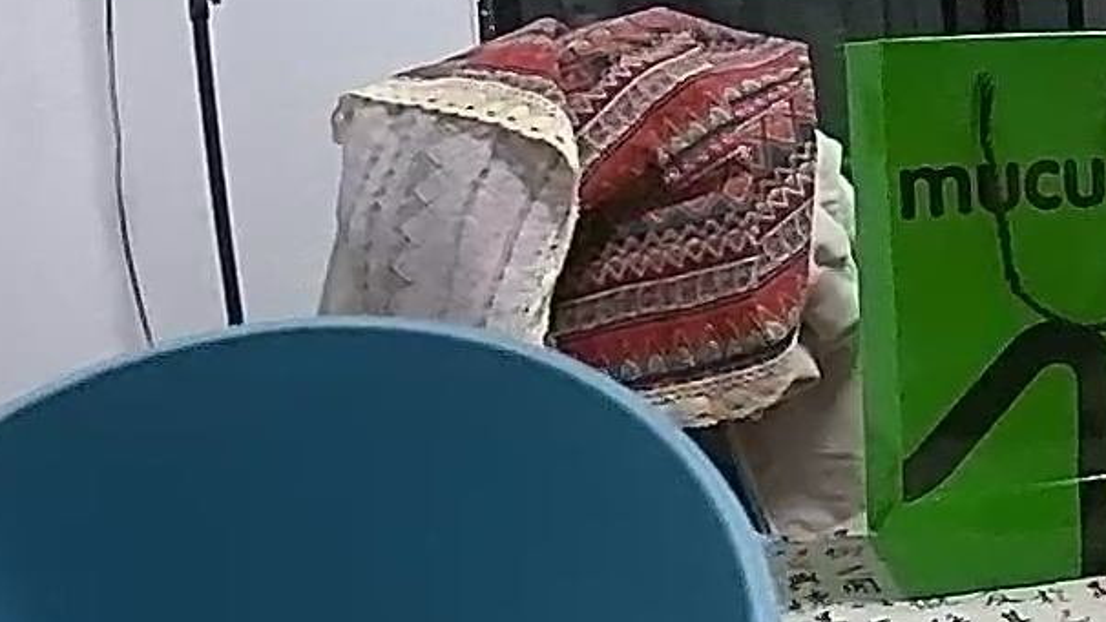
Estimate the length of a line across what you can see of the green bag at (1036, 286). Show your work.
True size ~ 27.9 cm
Endpoints: (1027, 35), (1048, 580)
Apparent size = sqrt((1048 - 1027)**2 + (580 - 35)**2) = 545 px
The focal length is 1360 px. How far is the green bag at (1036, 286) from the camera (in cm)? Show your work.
Depth = focal length * true size / apparent size = 1360 * 27.9 / 545 = 69.6 cm
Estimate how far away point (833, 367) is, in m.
1.32
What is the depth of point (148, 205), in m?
1.87
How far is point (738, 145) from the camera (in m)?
1.24
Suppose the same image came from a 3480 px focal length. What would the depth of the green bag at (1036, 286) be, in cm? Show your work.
Depth = focal length * true size / apparent size = 3480 * 27.9 / 545 = 178.2 cm
